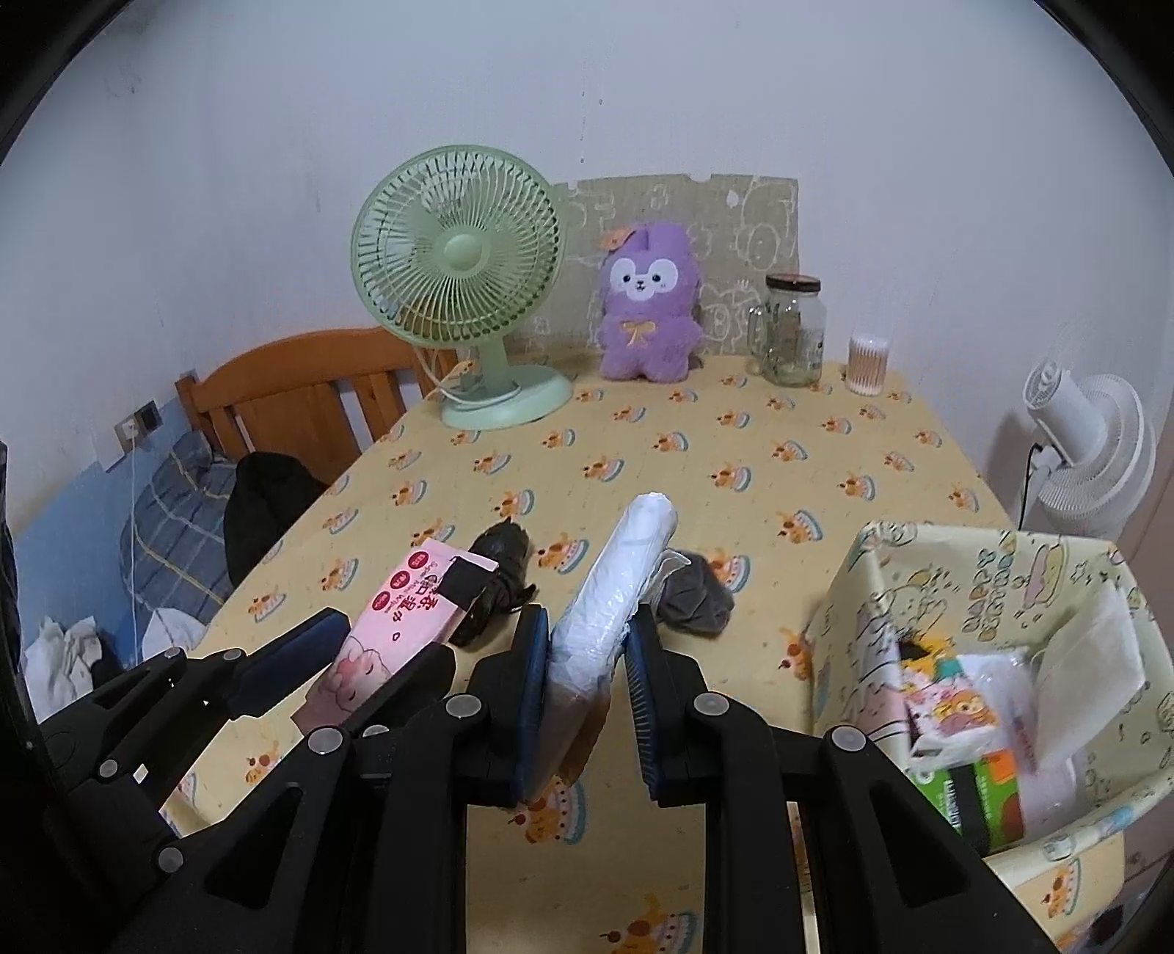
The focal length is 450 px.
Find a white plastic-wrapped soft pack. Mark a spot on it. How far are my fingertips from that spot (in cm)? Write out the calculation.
Where the fingertips would meet: pixel (587, 630), depth ≈ 12.9 cm
White plastic-wrapped soft pack: pixel (633, 564), depth ≈ 11.8 cm
Forward = object depth − fingertip depth = 11.8 − 12.9 = -1.1 cm
Right of the fingertips ≈ 1.2 cm
Down from the fingertips ≈ -2.1 cm
Total distance = √(forward² + right² + down²) = √((-1.1)² + 1.2² + (-2.1)²) = 2.7 cm
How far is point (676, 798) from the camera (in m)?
0.07
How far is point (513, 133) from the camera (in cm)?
48.6
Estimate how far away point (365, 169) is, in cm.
53.6
